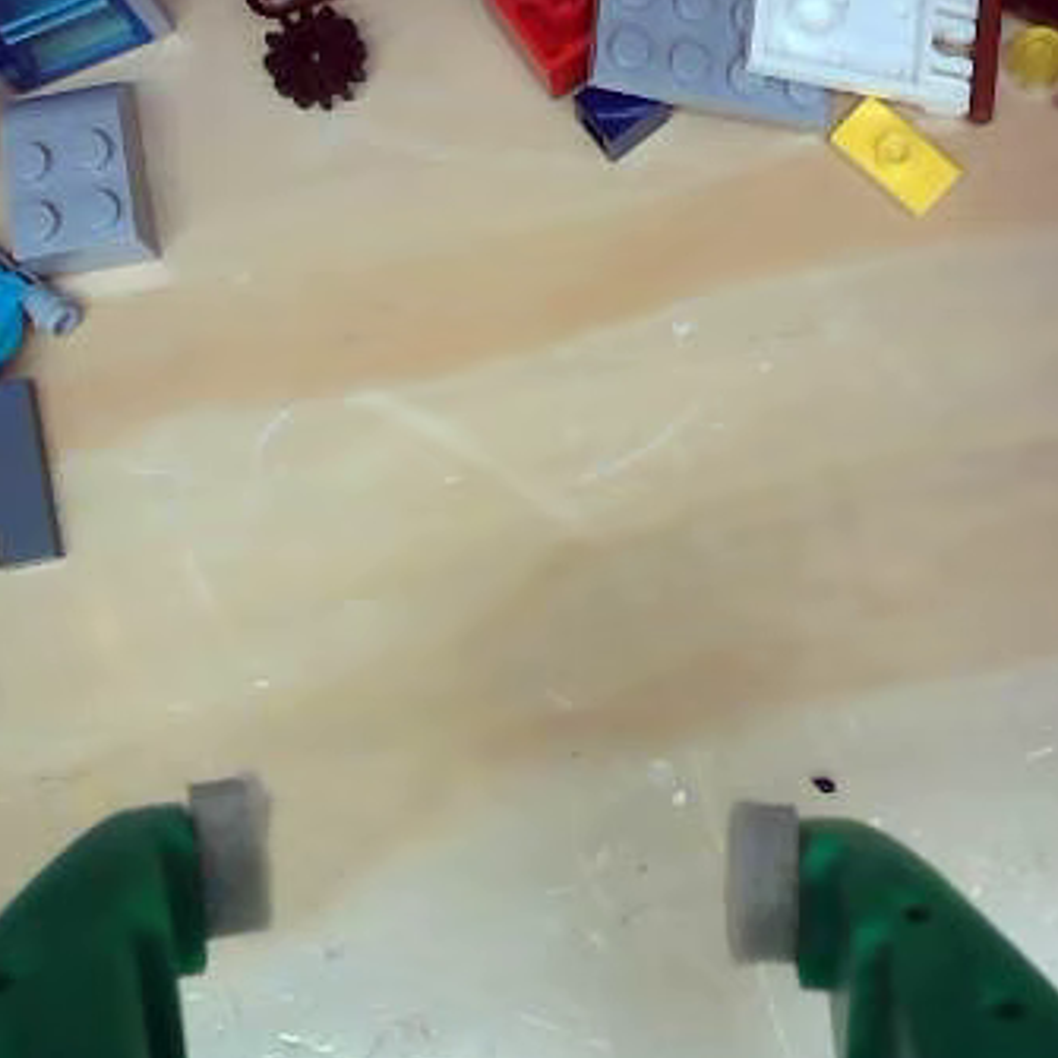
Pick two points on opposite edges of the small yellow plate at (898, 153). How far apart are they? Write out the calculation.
True span ≈ 1.7 cm
Edge pixels: (847, 115), (944, 195)
Span in the image = √((944 - 847)² + (195 - 115)²) = 126 px
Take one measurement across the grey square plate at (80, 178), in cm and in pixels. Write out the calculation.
True span ≈ 2.3 cm
Edge pixels: (61, 93), (87, 268)
Span in the image = √((87 - 61)² + (268 - 93)²) = 177 px
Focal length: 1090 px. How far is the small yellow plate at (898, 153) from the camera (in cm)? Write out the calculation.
Distance from the camera = focal length × true span / span in the image = 1090 × 1.7 / 126 = 14.7 cm
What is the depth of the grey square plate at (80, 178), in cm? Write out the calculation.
Distance from the camera = focal length × true span / span in the image = 1090 × 2.3 / 177 = 14.2 cm
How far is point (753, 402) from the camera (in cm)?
14.6
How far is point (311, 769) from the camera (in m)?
0.14
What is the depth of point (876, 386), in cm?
14.6
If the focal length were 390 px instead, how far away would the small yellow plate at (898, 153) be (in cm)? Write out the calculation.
Distance from the camera = focal length × true span / span in the image = 390 × 1.7 / 126 = 5.3 cm
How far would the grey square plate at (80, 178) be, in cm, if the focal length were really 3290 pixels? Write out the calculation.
Distance from the camera = focal length × true span / span in the image = 3290 × 2.3 / 177 = 42.8 cm
